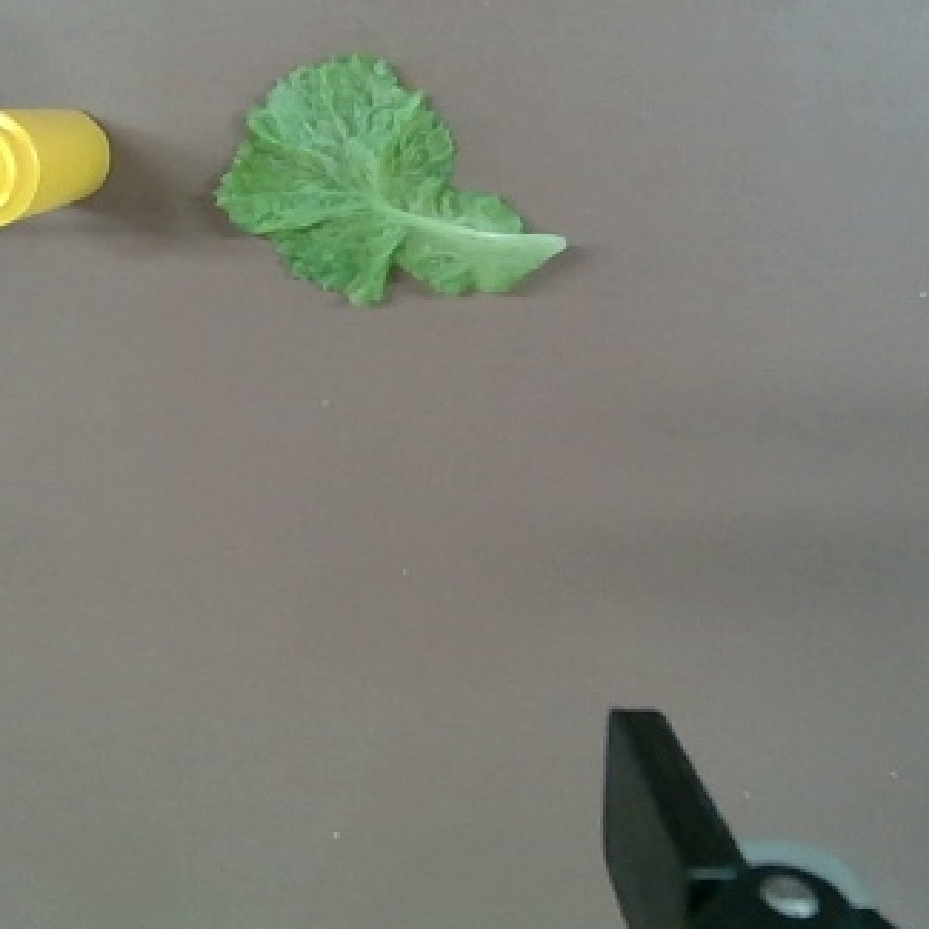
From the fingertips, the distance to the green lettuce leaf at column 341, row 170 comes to 42.2 cm.
